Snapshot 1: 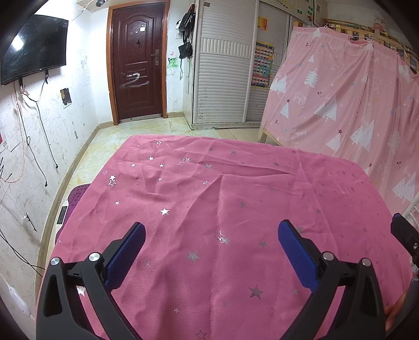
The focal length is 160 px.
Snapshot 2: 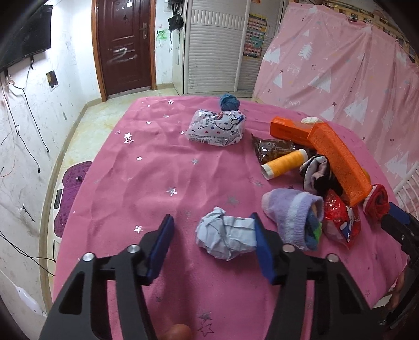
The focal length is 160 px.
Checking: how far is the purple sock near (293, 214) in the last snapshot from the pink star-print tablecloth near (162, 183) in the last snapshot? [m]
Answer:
0.115
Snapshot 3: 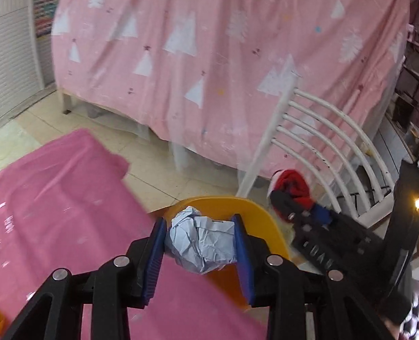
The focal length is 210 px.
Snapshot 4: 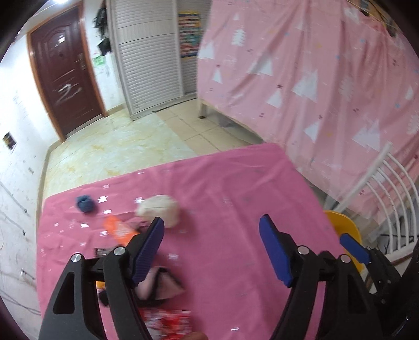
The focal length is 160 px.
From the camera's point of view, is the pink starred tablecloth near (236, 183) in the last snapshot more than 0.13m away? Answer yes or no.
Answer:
yes
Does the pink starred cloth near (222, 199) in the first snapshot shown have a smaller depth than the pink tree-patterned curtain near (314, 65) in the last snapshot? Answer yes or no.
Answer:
yes
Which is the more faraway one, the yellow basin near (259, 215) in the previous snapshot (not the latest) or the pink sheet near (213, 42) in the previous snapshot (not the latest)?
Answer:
pink sheet
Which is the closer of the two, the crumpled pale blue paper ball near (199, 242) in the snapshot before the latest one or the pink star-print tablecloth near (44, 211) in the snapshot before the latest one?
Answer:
crumpled pale blue paper ball
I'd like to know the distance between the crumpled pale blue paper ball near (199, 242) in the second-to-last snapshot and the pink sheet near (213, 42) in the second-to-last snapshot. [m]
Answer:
0.899
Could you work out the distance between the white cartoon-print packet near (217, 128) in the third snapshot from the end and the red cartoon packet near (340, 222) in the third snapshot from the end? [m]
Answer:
0.166
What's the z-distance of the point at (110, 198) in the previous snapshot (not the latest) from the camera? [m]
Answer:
0.222
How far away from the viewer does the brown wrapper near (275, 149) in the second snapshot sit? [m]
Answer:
0.177
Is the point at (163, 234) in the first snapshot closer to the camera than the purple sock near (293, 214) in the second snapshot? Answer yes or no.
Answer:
no
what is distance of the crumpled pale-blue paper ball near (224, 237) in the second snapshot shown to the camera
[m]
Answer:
0.099
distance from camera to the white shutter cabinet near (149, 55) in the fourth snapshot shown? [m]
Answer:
1.342
